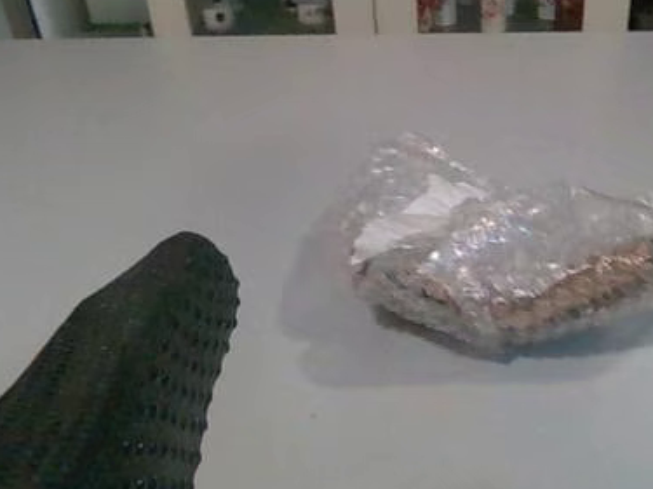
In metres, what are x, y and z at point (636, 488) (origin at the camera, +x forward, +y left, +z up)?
(0.189, -0.086, -0.068)

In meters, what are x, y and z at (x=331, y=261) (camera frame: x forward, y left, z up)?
(0.306, -0.003, -0.008)

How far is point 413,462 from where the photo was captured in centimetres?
20.9

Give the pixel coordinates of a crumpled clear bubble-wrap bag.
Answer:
(509, 244)

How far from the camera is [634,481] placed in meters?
0.192

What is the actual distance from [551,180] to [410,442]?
187 millimetres

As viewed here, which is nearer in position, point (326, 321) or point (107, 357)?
point (107, 357)

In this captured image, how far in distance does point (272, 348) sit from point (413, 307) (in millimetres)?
57

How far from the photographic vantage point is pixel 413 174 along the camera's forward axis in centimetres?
27.9

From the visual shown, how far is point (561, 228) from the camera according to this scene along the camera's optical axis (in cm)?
23.3

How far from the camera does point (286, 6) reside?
3.794 ft

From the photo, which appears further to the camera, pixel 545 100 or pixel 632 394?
pixel 545 100

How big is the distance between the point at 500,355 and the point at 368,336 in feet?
0.161

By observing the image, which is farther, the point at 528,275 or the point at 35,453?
the point at 528,275

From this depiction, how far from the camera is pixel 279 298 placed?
28.9 cm

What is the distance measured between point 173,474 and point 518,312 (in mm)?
165

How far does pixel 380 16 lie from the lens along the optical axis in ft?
3.205

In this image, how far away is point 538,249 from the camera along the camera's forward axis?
0.756 feet
